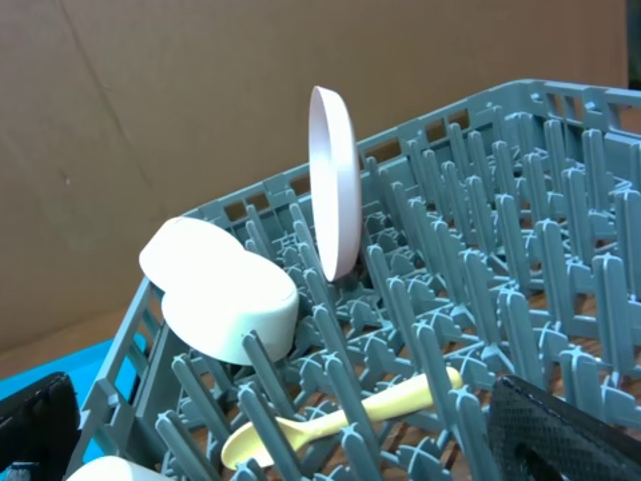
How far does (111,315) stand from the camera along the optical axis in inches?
24.81

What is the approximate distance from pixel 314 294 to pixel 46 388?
0.349m

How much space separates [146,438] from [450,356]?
238 mm

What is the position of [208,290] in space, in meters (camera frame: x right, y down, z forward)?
(-0.090, 0.040, 0.341)

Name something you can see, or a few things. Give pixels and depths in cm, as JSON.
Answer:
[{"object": "yellow spoon", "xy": [394, 400], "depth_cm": 28.0}]

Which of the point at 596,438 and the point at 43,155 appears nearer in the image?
the point at 596,438

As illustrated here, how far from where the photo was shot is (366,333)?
0.394 meters

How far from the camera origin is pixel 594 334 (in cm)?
31.4

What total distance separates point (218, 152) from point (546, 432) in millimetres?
548

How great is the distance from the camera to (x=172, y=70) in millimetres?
525

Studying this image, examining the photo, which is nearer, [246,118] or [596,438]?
[596,438]

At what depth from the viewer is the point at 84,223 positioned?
1.927ft

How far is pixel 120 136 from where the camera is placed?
1.797 ft

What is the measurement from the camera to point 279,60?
541mm

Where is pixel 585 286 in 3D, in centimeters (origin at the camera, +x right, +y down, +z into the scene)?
(19.8, 3.5, 34.2)

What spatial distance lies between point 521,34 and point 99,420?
2.080ft

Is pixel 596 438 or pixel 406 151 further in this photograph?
pixel 406 151

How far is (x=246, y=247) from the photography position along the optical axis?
54.0 cm
